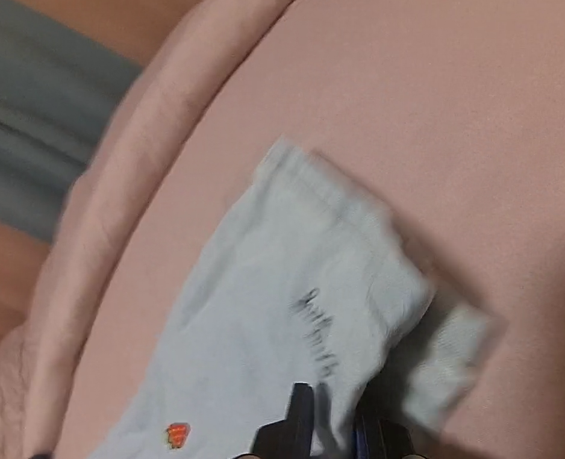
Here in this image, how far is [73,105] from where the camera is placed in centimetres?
118.5

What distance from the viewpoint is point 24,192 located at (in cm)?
124.4

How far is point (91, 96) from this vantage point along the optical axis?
47.07 inches

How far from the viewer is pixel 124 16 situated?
1127mm

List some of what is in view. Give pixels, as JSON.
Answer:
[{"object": "leg hems", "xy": [332, 187]}]

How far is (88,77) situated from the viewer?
1168mm

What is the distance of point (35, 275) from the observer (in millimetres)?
1404

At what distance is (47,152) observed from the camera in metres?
1.21

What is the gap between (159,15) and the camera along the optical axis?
116.4 cm
